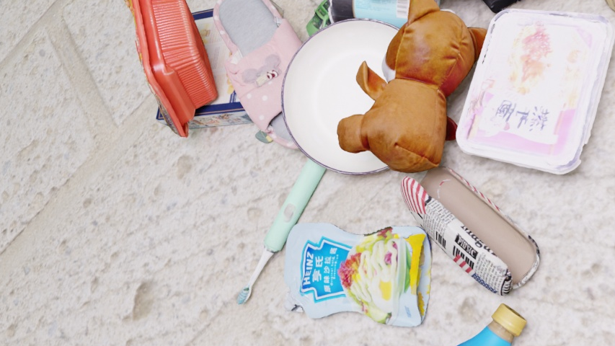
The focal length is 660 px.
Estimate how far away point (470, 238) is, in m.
0.651
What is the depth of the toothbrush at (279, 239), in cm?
83.7
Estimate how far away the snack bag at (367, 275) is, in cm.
76.2
